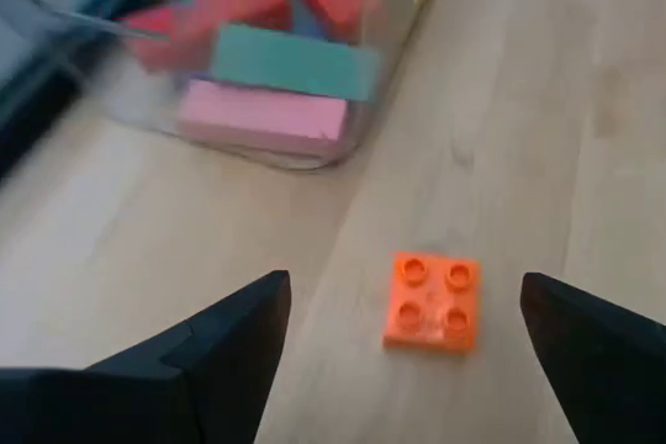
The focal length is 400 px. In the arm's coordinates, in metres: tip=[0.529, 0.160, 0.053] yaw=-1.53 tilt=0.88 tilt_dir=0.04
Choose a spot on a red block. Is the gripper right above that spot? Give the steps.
Red block: at (185, 22)
Where the gripper would land: (401, 328)
Offset right in the picture ≈ -0.096 m
Offset up in the picture ≈ 0.135 m
Picture right, in the arm's axes = (cos(yaw), sin(yaw)) = (cos(-1.53), sin(-1.53)) = (0.041, -0.999)
Picture up, in the arm's axes = (-sin(yaw), cos(yaw)) = (0.999, 0.041)
Move = offset right × picture right + offset up × picture up = -0.096 × (0.041, -0.999) + 0.135 × (0.999, 0.041) = (0.131, 0.101) m
New position = tip + move = (0.529, 0.160) + (0.131, 0.101) = (0.660, 0.261) m
Length of the move = √(0.131² + 0.101²) = 0.165 m
Lined up (within 0.02 m)? 0.165 ≥ 0.02, so no
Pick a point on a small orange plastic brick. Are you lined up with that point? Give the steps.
Small orange plastic brick: at (432, 315)
Where the gripper would land: (401, 328)
Offset right in the picture ≈ 0.011 m
Offset up in the picture ≈ 0.005 m
Picture right, in the arm's axes = (cos(yaw), sin(yaw)) = (cos(-1.53), sin(-1.53)) = (0.041, -0.999)
Picture up, in the arm's axes = (-sin(yaw), cos(yaw)) = (0.999, 0.041)
Move = offset right × picture right + offset up × picture up = 0.011 × (0.041, -0.999) + 0.005 × (0.999, 0.041) = (0.005, -0.011) m
New position = tip + move = (0.529, 0.160) + (0.005, -0.011) = (0.534, 0.149) m
Length of the move = √(0.005² + (-0.011)²) = 0.012 m
Lined up (within 0.02 m)? 0.012 < 0.02, so yes
